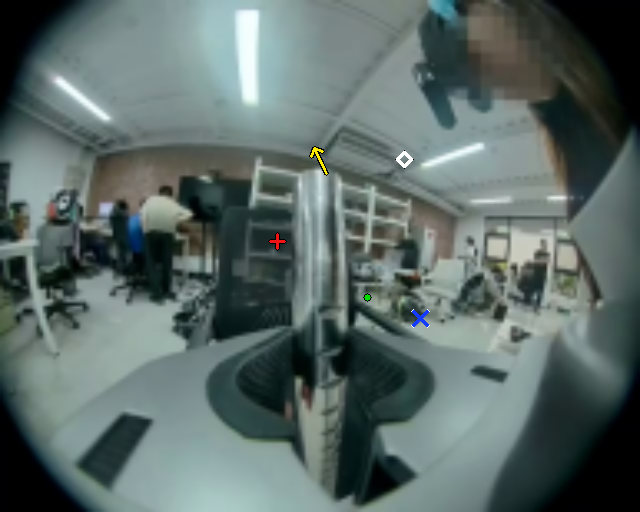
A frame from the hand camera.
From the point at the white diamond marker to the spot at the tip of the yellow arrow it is two hundred eleven centimetres.
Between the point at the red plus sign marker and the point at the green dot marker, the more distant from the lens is the point at the green dot marker.
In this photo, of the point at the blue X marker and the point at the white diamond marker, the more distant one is the point at the white diamond marker.
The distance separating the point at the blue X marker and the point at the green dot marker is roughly one hundred two centimetres.
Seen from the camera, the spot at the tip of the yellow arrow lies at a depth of three hundred nine centimetres.
